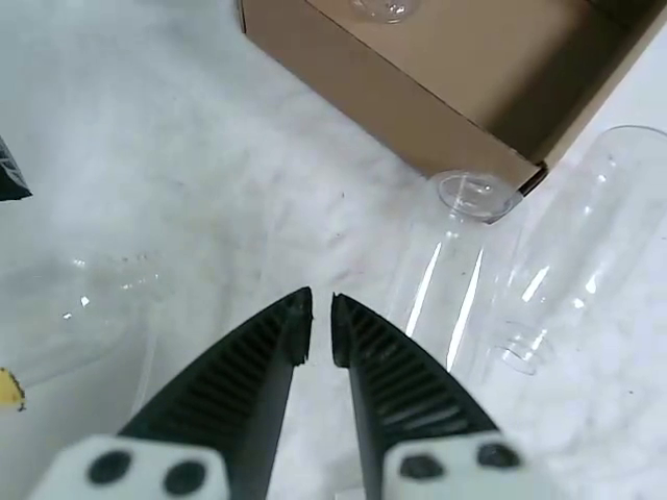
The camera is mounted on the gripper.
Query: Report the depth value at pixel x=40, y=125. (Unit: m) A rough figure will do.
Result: It's 0.21 m away.
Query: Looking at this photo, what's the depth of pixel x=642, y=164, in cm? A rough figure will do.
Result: That's 25 cm.
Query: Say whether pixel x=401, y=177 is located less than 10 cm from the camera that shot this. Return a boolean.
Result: false
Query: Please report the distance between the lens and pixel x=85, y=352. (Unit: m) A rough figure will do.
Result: Depth: 0.18 m.
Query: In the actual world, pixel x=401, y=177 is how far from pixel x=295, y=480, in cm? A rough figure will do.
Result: Roughly 14 cm.
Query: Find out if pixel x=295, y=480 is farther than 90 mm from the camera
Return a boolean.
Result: true
